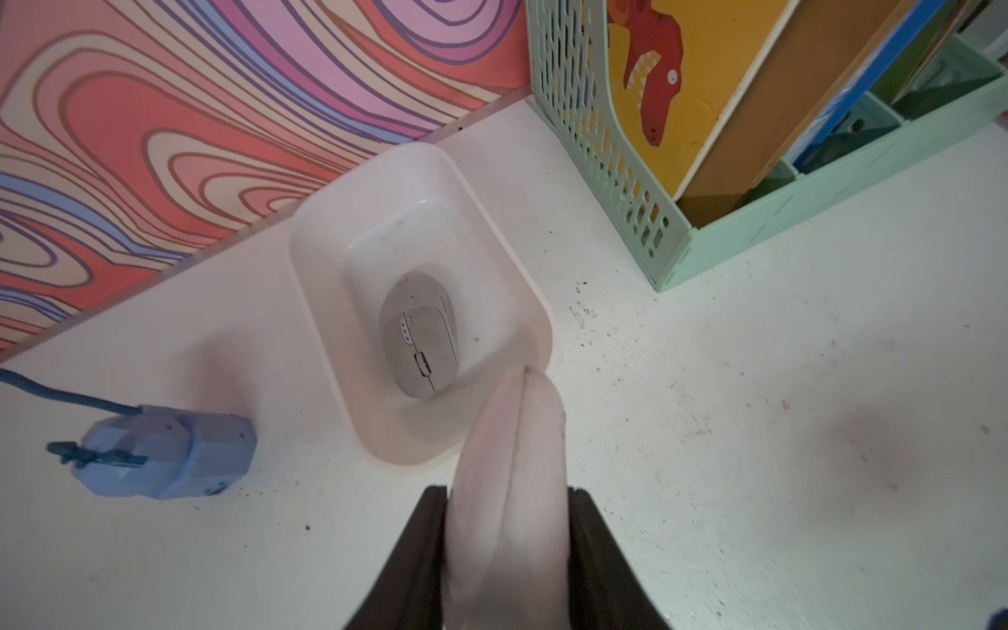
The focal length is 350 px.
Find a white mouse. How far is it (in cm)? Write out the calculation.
Location: (418, 316)
Edges: (410, 272), (426, 397)
Size in the image = √((426 − 410)² + (397 − 272)²) = 126 px
Physical size ≈ 10.4 cm
Distance from the camera = focal length × physical size / size in the image = 350 × 10.4 / 126 = 28.9 cm
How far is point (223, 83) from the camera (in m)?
0.309
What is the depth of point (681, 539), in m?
0.250
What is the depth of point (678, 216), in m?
0.236
